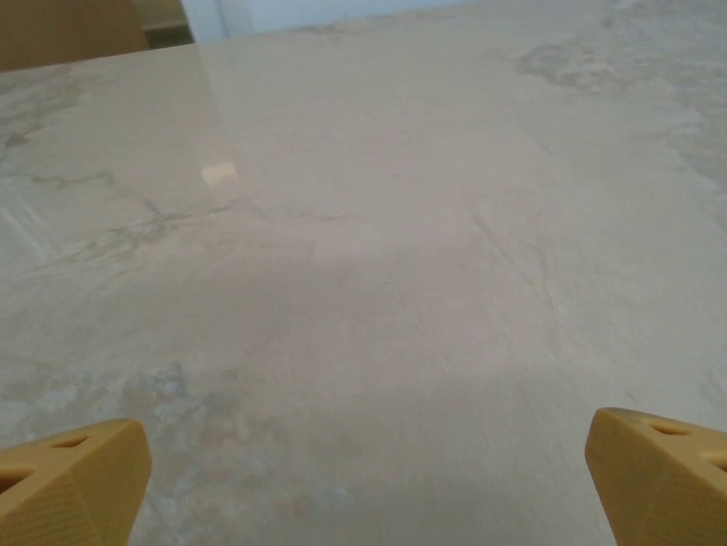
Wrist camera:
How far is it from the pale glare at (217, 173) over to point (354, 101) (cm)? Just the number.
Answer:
10.9
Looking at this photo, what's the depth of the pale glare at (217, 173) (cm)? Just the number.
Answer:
26.1
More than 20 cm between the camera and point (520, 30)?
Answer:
yes
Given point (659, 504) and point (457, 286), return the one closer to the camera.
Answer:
point (659, 504)
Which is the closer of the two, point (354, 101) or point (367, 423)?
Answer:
point (367, 423)
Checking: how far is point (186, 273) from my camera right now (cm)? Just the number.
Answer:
20.9
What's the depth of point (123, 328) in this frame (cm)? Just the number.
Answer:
19.1
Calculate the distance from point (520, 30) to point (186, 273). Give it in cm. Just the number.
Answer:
33.3
